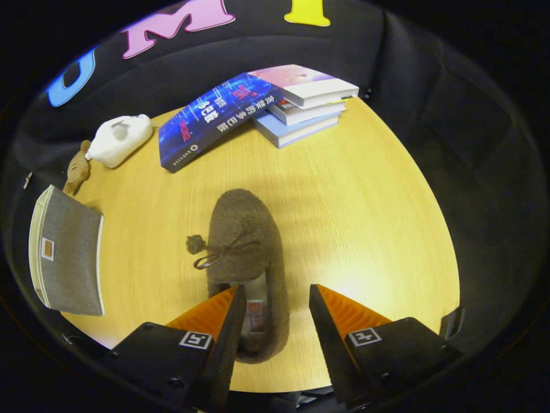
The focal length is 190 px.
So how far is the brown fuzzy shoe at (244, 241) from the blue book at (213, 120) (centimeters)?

Roughly 25.4 centimeters.

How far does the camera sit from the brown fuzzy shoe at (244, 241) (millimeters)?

It's 183 millimeters away.

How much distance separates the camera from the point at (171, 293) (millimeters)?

The depth is 231 millimeters.

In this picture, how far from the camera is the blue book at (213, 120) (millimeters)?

It's roughly 291 millimeters from the lens.

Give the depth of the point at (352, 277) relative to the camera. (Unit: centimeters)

I'd estimate 22.0 centimeters.

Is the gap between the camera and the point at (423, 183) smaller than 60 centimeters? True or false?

true

